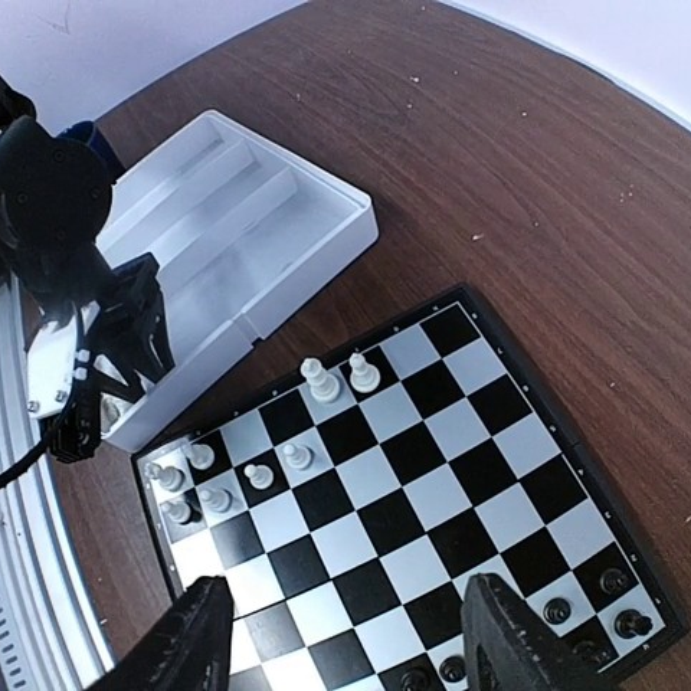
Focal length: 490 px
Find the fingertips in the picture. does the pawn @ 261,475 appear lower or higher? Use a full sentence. The pawn @ 261,475 is higher in the picture.
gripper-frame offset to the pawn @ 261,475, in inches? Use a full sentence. Measured from the fingertips in the gripper's own frame, the pawn @ 261,475 lies 2.1 inches to the left, 4.4 inches down and 7.1 inches forward.
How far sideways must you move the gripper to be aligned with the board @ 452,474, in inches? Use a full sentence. The left/right gap between the gripper fingers and the board @ 452,474 measures 2.6 inches to the right.
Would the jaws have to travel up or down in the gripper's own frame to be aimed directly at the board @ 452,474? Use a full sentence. To aim directly at the board @ 452,474, the end effector must shift, in its own frame, down.
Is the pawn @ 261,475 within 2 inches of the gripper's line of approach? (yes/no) No.
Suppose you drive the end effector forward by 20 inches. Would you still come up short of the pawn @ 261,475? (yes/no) No.
